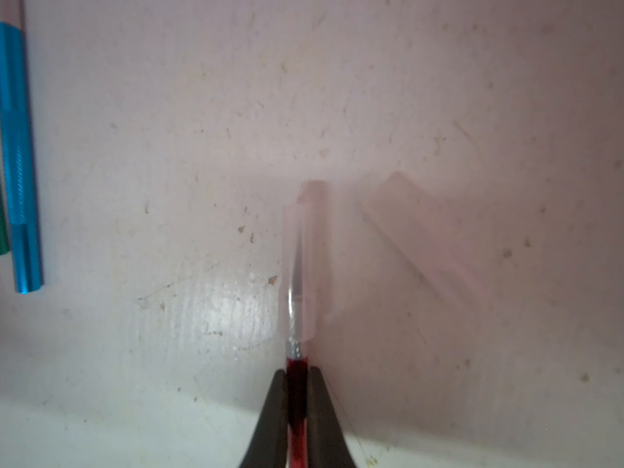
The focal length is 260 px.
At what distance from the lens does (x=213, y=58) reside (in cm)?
8.5

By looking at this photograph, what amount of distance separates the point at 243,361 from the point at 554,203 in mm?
115

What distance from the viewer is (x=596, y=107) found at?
0.076 meters

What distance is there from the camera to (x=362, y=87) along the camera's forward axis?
3.21 inches

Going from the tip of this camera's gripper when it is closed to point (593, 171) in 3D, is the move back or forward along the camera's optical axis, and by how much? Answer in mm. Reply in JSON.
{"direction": "back", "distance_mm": 17}

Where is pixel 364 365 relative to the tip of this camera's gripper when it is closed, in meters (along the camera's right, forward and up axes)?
(0.023, 0.002, 0.006)

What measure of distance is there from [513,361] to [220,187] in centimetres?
11.3

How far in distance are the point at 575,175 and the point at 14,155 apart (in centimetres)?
19.1

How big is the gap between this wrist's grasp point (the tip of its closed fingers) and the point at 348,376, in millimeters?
18

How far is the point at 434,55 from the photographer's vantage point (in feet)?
0.257

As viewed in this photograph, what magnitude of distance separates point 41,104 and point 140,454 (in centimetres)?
14.3

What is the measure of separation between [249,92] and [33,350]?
14.4 cm

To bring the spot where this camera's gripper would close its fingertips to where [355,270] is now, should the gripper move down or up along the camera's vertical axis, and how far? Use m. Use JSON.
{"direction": "up", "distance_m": 0.039}

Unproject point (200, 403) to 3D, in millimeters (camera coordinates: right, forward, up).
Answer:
(-47, 107, -66)

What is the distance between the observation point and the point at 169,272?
0.325ft

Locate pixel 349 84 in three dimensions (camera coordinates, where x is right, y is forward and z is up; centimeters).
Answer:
(1.1, 8.2, 4.3)

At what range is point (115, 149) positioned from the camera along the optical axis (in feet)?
0.308

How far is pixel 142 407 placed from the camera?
0.111 metres

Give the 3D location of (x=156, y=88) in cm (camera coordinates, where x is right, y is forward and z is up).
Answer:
(-5.4, 8.8, 4.7)

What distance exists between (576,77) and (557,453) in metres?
0.111

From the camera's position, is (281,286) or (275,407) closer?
(275,407)

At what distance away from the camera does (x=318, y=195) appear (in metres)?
0.088

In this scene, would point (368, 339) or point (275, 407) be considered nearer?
point (275, 407)

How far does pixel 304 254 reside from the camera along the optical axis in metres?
0.092
